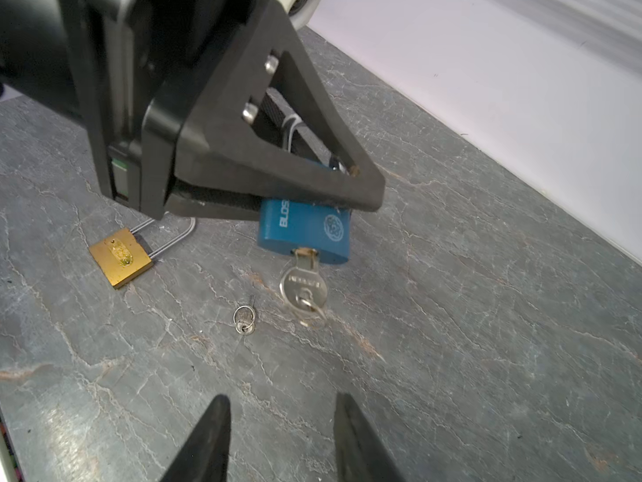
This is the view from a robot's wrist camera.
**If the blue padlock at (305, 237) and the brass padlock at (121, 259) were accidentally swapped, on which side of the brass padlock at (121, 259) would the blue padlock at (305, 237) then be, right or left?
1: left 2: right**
1

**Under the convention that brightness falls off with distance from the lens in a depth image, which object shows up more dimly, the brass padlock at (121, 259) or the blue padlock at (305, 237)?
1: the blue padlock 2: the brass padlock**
2

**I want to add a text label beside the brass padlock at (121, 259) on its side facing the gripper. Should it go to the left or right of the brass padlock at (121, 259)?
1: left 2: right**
2

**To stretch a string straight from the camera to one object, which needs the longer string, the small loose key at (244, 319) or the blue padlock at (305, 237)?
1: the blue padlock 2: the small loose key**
2

